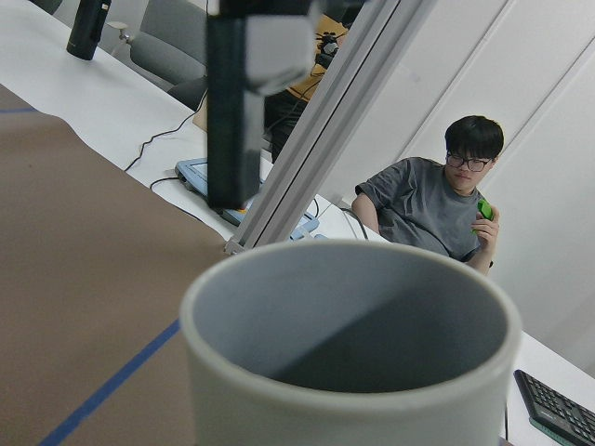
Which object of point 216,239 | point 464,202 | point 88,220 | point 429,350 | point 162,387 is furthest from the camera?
point 464,202

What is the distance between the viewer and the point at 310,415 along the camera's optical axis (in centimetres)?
7.9

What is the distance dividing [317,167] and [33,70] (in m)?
0.84

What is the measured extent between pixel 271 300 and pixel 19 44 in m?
1.25

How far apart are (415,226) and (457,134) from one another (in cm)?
37.3

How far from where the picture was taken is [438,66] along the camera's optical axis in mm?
2187

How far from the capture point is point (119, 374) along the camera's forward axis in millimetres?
363

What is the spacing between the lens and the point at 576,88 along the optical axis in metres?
2.05

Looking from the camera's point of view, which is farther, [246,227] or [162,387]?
[246,227]

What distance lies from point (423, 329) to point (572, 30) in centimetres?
240.7

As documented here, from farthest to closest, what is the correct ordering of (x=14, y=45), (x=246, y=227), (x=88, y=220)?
(x=14, y=45), (x=246, y=227), (x=88, y=220)

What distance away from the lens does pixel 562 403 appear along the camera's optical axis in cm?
92.8

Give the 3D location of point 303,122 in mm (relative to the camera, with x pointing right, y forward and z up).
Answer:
(6, 502, 116)

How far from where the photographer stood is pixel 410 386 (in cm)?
14.3

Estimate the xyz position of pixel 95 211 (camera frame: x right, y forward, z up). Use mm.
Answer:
(-246, 520, 12)

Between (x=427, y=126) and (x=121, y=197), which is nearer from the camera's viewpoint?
(x=121, y=197)

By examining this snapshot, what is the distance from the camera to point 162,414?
35.2 centimetres

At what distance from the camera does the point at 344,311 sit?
0.484ft

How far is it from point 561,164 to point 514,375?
1.60m

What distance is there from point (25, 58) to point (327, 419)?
1.22 meters

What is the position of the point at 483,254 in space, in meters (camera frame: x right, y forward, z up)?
(0.664, 1.542, -0.117)

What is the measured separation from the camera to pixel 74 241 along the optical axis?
46.3cm

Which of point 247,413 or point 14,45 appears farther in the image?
point 14,45
